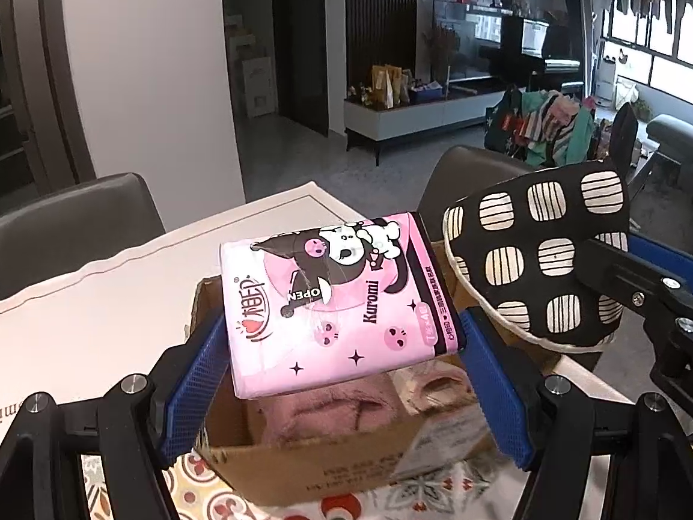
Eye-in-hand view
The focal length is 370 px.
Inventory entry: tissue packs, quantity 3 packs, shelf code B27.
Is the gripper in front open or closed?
It is partly open, with its blue jaws on either side of the pink pack.
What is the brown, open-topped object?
A cardboard box
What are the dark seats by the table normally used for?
Sitting on
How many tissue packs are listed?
The entry lists 3 packs.
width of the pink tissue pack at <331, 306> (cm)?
Something like 6.8 centimetres.
